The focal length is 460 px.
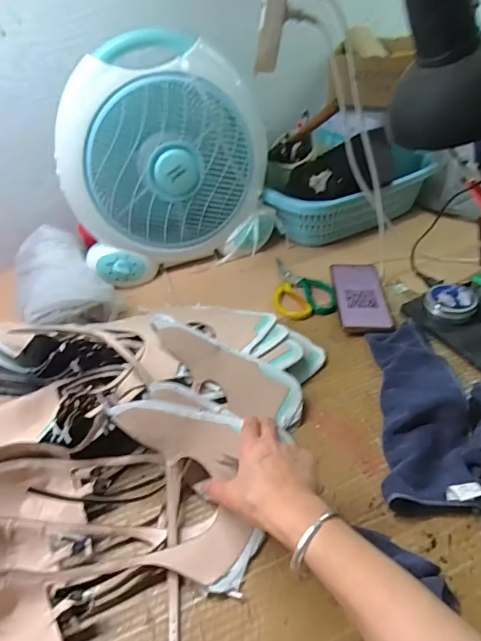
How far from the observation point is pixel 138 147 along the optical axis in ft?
2.383

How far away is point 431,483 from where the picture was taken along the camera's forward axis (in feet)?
1.536

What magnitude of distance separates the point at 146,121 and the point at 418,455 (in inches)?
23.63

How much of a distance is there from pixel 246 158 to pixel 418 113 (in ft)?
1.106

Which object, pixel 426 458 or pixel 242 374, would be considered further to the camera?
pixel 242 374

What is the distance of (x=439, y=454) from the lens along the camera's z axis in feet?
1.652

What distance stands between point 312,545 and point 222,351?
271mm

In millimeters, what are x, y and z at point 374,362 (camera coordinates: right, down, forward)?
(183, 57, 634)

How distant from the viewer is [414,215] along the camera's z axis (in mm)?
968

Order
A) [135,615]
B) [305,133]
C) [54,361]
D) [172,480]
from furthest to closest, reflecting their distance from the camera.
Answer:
1. [305,133]
2. [54,361]
3. [172,480]
4. [135,615]

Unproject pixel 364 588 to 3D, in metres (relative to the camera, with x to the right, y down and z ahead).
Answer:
(0.083, 0.180, 0.310)

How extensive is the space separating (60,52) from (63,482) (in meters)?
0.678

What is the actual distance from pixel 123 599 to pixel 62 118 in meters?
0.635

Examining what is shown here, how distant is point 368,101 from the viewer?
2.746ft

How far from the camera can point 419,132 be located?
526mm

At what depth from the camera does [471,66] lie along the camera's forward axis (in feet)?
1.521

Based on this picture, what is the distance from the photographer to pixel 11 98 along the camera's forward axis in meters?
0.799

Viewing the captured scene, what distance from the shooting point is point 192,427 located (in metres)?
0.516

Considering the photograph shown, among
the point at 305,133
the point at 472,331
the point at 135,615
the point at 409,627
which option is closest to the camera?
the point at 409,627

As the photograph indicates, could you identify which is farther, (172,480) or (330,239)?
(330,239)

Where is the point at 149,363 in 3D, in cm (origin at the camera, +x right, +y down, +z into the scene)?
(-10.4, 5.0, 52.9)

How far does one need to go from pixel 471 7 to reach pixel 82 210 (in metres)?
0.600

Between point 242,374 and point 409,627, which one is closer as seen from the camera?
point 409,627
